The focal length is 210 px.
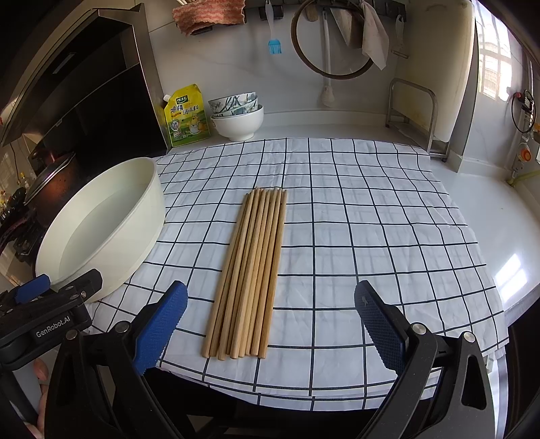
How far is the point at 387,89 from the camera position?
0.426 m

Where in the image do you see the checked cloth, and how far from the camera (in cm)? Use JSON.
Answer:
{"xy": [371, 236], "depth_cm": 23.7}

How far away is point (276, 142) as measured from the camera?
40.8 cm

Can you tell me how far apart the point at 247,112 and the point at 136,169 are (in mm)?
269

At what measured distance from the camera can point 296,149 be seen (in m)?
0.394

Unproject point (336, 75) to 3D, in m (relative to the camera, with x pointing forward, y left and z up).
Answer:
(0.380, -0.158, 0.376)

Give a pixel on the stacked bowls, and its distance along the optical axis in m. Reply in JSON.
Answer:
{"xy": [237, 116], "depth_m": 0.407}

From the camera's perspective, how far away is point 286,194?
306mm

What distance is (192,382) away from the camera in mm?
143

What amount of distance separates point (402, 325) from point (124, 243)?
0.257 metres

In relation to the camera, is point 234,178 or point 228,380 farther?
point 234,178

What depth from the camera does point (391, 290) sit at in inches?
7.26

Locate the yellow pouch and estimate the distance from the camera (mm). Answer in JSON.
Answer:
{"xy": [185, 116], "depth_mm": 496}

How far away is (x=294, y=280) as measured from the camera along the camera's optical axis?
0.211 metres

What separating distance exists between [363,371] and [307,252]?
0.143 metres

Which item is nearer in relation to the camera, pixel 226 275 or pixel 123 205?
pixel 226 275

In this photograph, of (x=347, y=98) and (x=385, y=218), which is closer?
(x=385, y=218)

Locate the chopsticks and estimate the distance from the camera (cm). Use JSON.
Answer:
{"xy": [251, 267], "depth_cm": 21.3}

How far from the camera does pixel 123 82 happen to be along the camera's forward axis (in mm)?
341

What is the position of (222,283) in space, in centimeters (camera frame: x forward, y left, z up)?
(21.1, 5.1, -5.6)

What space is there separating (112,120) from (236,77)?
1.270 ft
